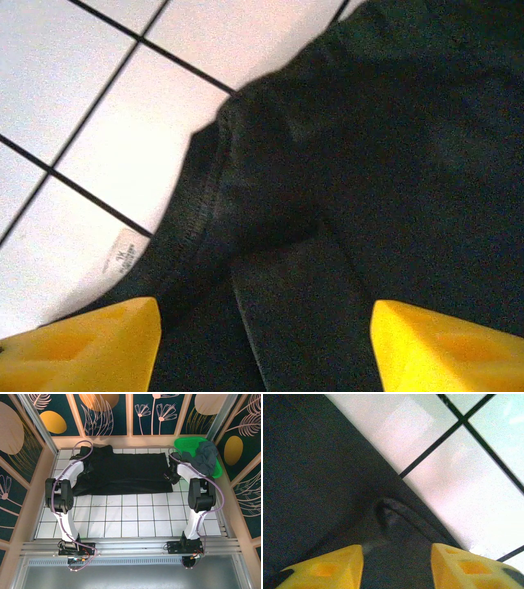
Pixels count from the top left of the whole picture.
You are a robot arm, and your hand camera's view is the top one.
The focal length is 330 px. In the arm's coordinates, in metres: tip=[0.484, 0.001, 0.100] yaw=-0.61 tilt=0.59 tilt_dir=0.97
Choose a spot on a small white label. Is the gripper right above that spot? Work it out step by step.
Small white label: at (123, 255)
Going straight down, the gripper lands at: (264, 279)
Gap right in the image ≈ -0.083 m
Gap up in the image ≈ 0.013 m
Image right, in the arm's axes = (cos(yaw), sin(yaw)) = (cos(-0.61), sin(-0.61)) = (0.820, -0.573)
Image up, in the arm's axes = (-sin(yaw), cos(yaw)) = (0.573, 0.820)
Move = gap right · image right + gap up · image up = -0.083 · (0.820, -0.573) + 0.013 · (0.573, 0.820) = (-0.061, 0.058) m
New position = tip + move = (0.484, 0.001) + (-0.061, 0.058) = (0.423, 0.059) m
Distance to move = √((-0.061)² + 0.058²) = 0.084 m
Lined up (within 0.02 m)? 0.084 ≥ 0.02, so no
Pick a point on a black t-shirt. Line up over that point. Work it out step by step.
Black t-shirt: at (385, 154)
Going straight down, the gripper lands at: (264, 279)
Gap right in the image ≈ 0.069 m
Gap up in the image ≈ 0.070 m
Image right, in the arm's axes = (cos(yaw), sin(yaw)) = (cos(-0.61), sin(-0.61)) = (0.820, -0.573)
Image up, in the arm's axes = (-sin(yaw), cos(yaw)) = (0.573, 0.820)
Move = gap right · image right + gap up · image up = 0.069 · (0.820, -0.573) + 0.070 · (0.573, 0.820) = (0.097, 0.018) m
New position = tip + move = (0.484, 0.001) + (0.097, 0.018) = (0.581, 0.019) m
Distance to move = √(0.097² + 0.018²) = 0.099 m
Already lined up (within 0.02 m)? 0.099 ≥ 0.02, so no
